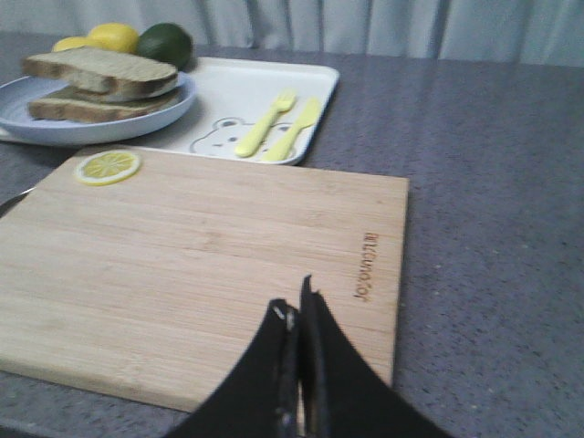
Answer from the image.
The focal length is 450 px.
[request] In this image, is the point at (323, 380) over 14 centimetres away from the camera? Reply YES or NO.
[reply] NO
[request] Camera-to-point at (126, 341) range?
[reply] 27.3 centimetres
[request] Estimate the distance between the camera and the point at (335, 163).
[reply] 46.2 centimetres
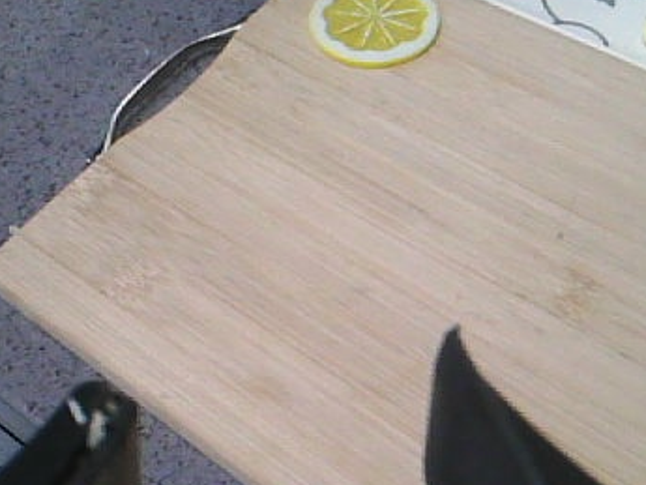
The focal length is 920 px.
[request] In this image, is the point at (534, 73) over 80 centimetres away from the camera? Reply YES or NO.
[reply] NO
[request] Camera-to-point at (287, 414) range?
[reply] 31.5 centimetres
[request] Estimate the distance between the camera and the point at (523, 233).
[reply] 35.6 centimetres
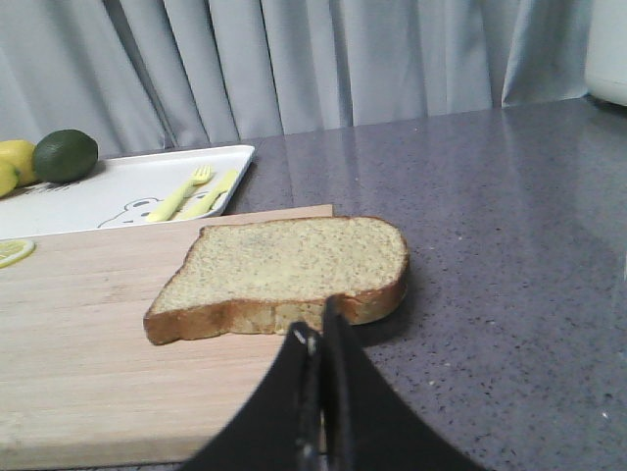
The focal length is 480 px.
[request] In this image, is the point at (584, 365) over 45 centimetres away from the camera? Reply YES or NO.
[reply] NO
[request] Camera-to-point at (601, 24) range?
[reply] 58.3 centimetres
[request] Estimate the distance between the camera and the point at (517, 85).
[reply] 71.0 centimetres
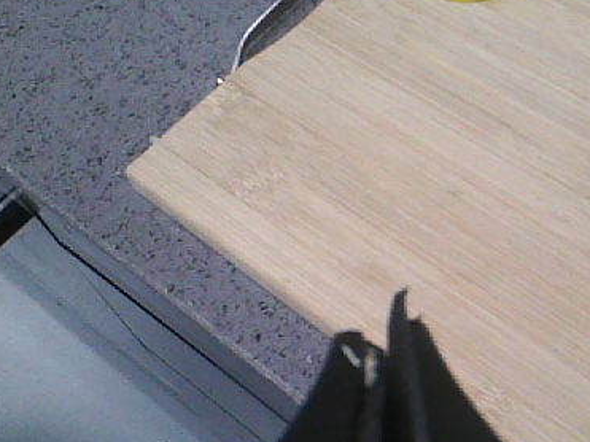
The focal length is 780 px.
[request] In this image, is the point at (54, 341) over 53 centimetres away from the camera? Reply YES or NO.
[reply] YES
[request] Camera-to-point at (158, 16) range?
[reply] 42.4 centimetres
[request] Estimate the distance between the camera and the point at (363, 368).
[reply] 10.0 centimetres
